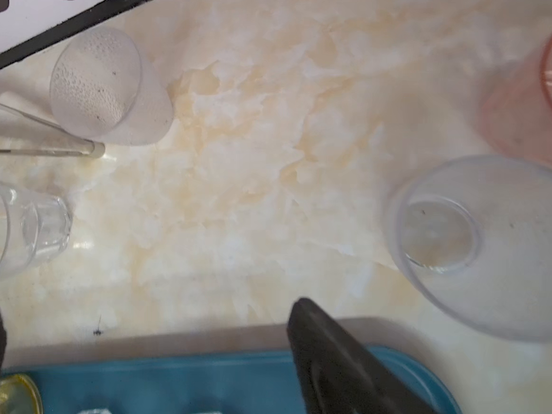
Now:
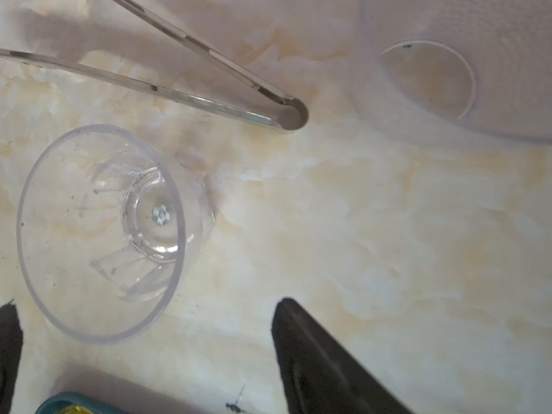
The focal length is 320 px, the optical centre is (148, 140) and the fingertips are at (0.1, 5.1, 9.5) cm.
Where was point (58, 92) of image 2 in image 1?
out of view
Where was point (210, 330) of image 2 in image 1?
[79, 290]
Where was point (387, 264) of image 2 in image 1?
[152, 213]
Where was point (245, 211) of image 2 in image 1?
[85, 209]
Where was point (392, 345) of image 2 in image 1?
[161, 257]
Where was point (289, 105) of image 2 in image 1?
[95, 142]
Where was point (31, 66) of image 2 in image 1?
out of view
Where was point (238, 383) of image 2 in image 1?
[97, 316]
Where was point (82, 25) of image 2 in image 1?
out of view
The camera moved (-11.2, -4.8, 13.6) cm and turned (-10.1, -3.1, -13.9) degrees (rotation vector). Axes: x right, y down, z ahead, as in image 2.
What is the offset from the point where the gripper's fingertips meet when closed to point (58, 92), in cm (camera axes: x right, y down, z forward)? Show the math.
Match in image 1: out of view, so can't triangulate
Estimated depth ~ 27.3 cm
Right of the camera ~ -7.7 cm
Down from the camera ~ -3.8 cm
From the fingertips = (right, down, depth) - fingertips = (-7.7, -3.8, 27.3) - (0.1, 5.1, 9.5) = (-7.8, -8.9, 17.8) cm
If I closed now, would that point be between the fingertips? no
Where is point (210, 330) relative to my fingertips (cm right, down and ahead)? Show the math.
Match in image 1: (79, 290)
Lens distortion: small
Corrected for the turn = (79, 290) rotated by (10.1, 3.1, 13.9) degrees = (75, 208)
Disparity in x = 75 - 210 = -135 px
Pixels from centre = 75 - 148 = -73 px
Depth = (focal length * move right - pixels from centre * move ahead) / disparity = (320 * (-11.2) - (-73) * 13.6) / (-135) = (-3584 - (-992.8)) / (-135) = -2591.2 / (-135) = 19.2 cm
Right of the camera ~ 3.7 cm
Down from the camera ~ 10.7 cm
From the fingertips = (right, down, depth) - fingertips = (3.7, 10.7, 19.2) - (0.1, 5.1, 9.5) = (3.6, 5.6, 9.7) cm
If I closed now, would that point be between the fingertips? no
